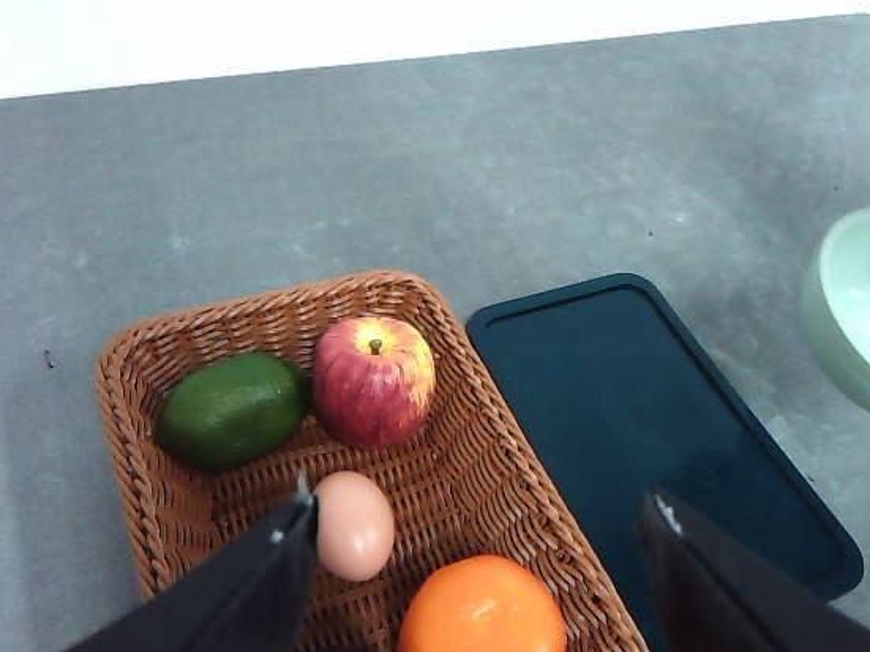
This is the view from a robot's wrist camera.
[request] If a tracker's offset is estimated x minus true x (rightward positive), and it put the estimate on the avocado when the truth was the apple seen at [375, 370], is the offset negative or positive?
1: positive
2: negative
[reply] 2
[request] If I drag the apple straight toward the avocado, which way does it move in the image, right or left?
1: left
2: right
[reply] 1
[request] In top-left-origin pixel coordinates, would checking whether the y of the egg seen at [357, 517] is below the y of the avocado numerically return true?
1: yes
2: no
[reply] 2
